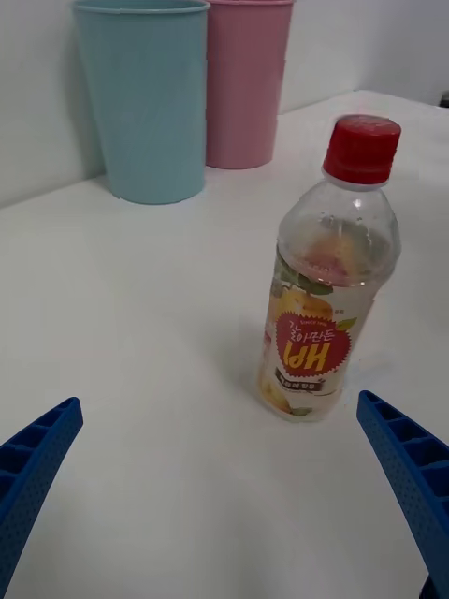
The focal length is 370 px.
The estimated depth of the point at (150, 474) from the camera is 256 mm.
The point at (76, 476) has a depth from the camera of 253 mm.
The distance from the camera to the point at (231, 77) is 522 mm.
